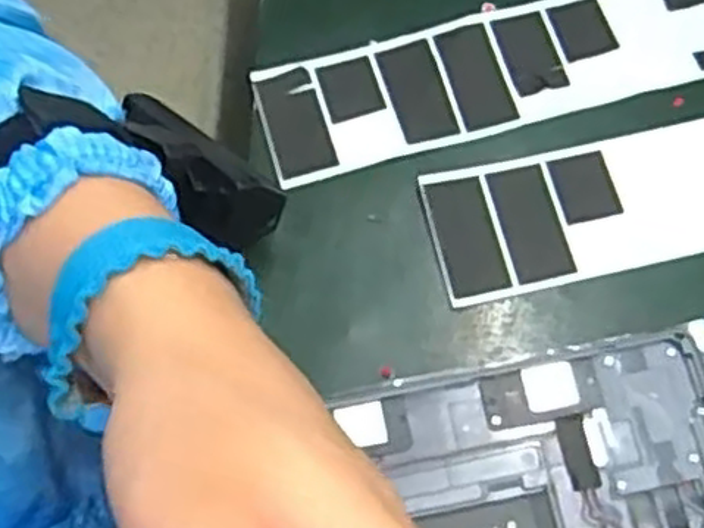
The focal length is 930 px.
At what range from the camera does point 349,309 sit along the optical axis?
373 millimetres

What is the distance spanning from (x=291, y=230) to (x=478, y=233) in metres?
0.08

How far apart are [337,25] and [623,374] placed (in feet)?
0.65

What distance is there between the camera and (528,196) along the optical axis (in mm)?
383

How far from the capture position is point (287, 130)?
39.7 cm

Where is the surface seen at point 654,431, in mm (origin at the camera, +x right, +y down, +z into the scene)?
(104, 57, 319)

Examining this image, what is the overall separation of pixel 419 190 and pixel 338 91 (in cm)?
6.1

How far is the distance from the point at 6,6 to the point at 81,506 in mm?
189

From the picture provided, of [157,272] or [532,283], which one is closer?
[157,272]

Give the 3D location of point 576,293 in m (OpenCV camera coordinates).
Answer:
(0.089, 0.011, 0.368)

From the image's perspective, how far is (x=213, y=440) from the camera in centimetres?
21.0

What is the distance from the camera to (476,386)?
0.33 m

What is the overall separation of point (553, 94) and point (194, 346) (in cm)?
23.0

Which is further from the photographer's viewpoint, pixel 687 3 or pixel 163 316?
pixel 687 3

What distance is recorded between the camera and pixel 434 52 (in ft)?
1.34

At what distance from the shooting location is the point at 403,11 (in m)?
0.41

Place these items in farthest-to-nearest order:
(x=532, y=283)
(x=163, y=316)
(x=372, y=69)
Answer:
(x=372, y=69), (x=532, y=283), (x=163, y=316)

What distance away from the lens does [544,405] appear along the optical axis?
32.6 centimetres

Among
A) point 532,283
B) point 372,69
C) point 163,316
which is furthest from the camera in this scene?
point 372,69

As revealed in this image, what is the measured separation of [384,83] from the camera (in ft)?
1.33

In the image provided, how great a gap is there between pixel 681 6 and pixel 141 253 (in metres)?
0.29

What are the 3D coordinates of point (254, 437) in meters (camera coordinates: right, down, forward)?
(-0.022, 0.039, 0.215)
